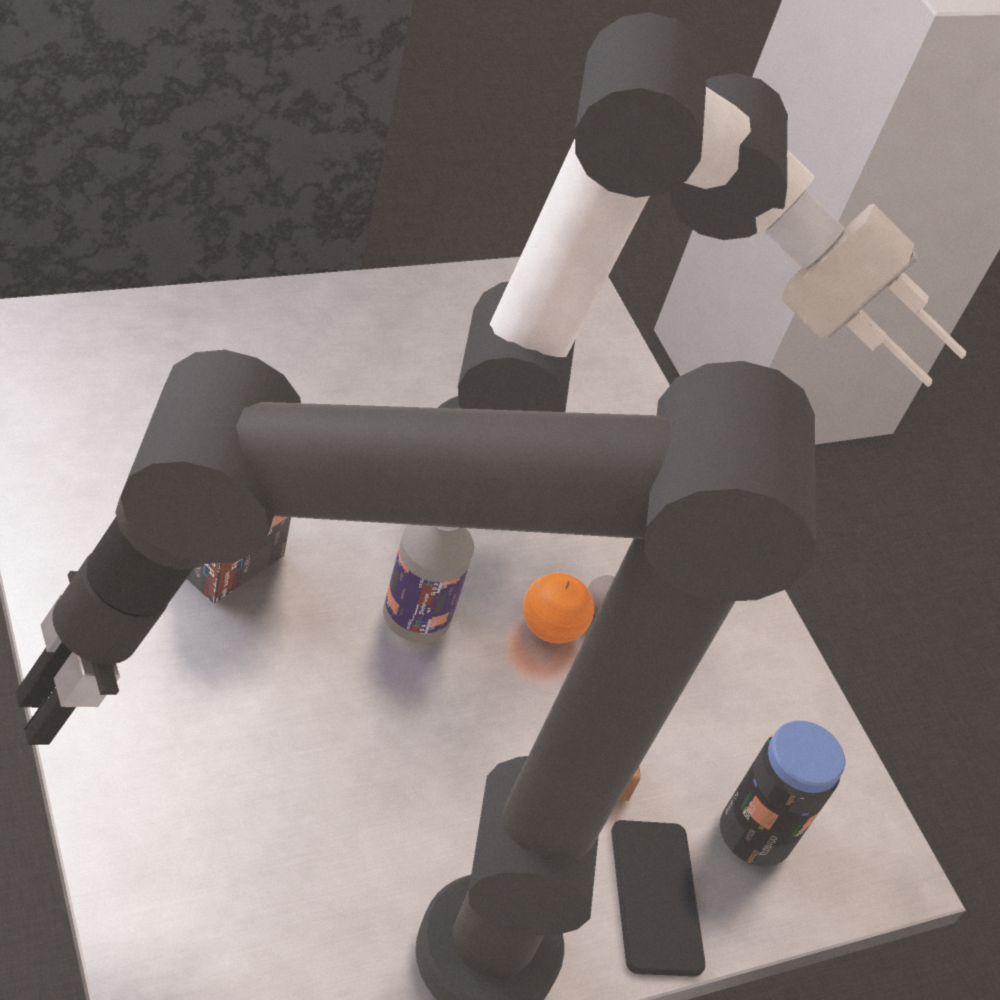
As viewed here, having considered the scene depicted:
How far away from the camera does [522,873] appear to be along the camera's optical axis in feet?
3.73

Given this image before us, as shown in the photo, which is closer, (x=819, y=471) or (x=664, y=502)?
(x=664, y=502)

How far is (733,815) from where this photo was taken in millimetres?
1435

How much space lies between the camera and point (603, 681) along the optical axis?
1.00 m

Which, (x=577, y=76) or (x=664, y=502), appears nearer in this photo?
(x=664, y=502)

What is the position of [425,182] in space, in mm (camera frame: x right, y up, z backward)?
(-157, 669, -3393)

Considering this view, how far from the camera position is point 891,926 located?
144.2 centimetres

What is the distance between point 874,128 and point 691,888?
4.853 feet

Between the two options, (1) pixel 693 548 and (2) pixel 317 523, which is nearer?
(1) pixel 693 548

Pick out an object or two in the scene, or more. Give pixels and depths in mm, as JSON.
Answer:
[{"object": "phone", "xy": [657, 899], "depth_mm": 1400}]

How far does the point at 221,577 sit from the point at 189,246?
1.48 m

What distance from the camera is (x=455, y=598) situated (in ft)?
4.94

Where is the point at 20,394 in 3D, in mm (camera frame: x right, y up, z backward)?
(-486, 107, -1631)

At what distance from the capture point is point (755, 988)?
2332 mm

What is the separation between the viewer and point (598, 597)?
62.02 inches

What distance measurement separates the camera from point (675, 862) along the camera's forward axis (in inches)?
56.21

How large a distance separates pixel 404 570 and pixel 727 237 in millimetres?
436

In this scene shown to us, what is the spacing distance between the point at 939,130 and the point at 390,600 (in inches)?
57.22
